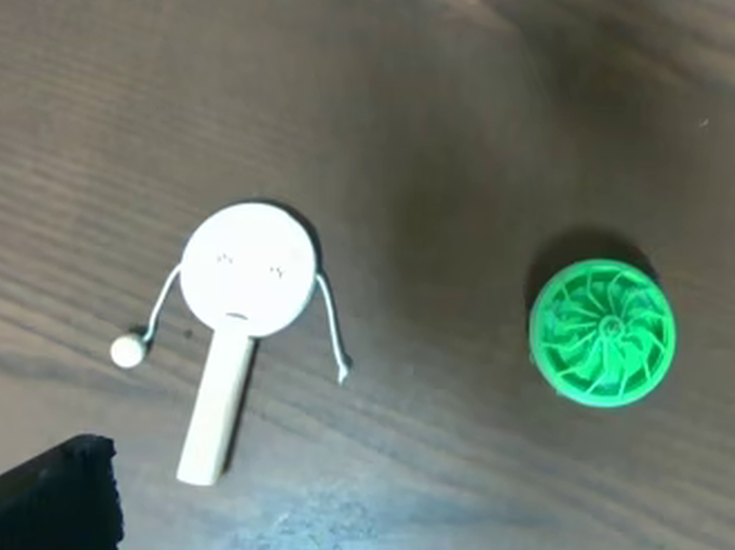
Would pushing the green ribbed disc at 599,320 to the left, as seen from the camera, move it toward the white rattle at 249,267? yes
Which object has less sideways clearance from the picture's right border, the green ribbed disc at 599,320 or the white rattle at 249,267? the green ribbed disc
